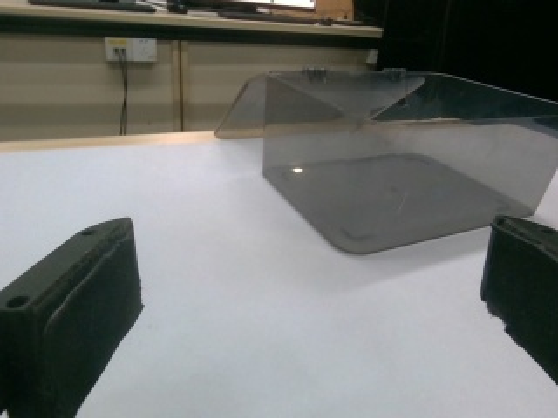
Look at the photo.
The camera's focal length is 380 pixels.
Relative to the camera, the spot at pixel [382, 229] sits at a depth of 0.27 m.
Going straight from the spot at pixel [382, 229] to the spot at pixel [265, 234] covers 0.09 m.
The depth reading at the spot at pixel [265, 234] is 0.29 m.
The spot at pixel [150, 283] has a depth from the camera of 0.23 m.
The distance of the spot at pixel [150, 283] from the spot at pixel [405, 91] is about 0.35 m.
